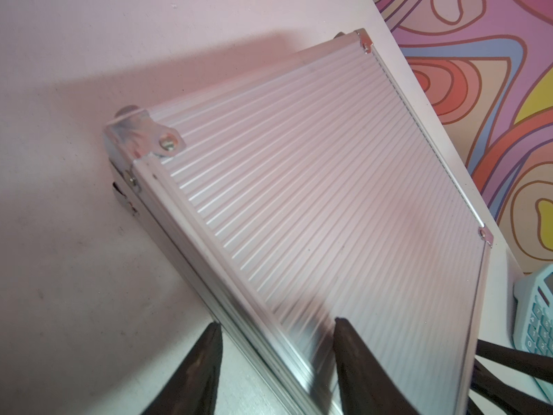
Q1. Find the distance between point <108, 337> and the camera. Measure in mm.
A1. About 108 millimetres.

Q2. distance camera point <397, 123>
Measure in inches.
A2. About 7 inches.

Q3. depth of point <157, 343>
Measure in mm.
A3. About 117 millimetres.

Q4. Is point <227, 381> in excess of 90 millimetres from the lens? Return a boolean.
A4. True

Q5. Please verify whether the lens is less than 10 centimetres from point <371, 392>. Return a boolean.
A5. True

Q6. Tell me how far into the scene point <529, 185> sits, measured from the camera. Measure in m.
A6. About 0.40 metres.

